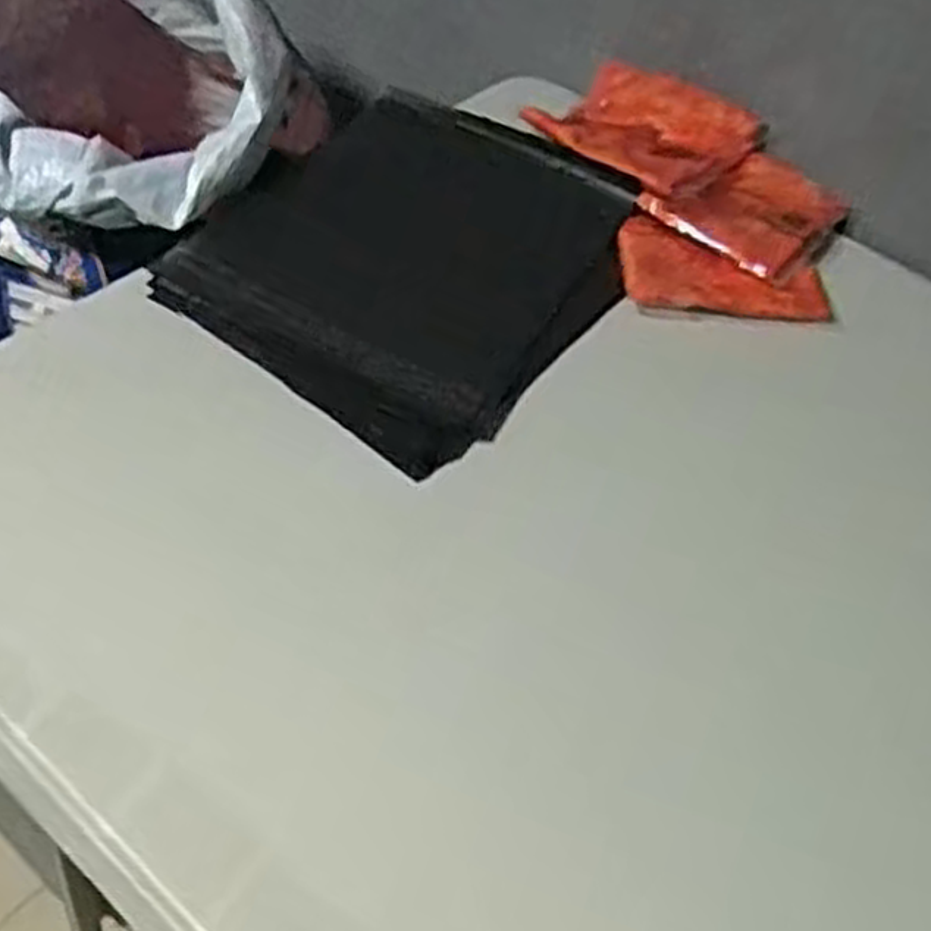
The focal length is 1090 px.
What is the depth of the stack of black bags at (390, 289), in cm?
65.9
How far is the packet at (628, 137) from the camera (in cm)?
72.3
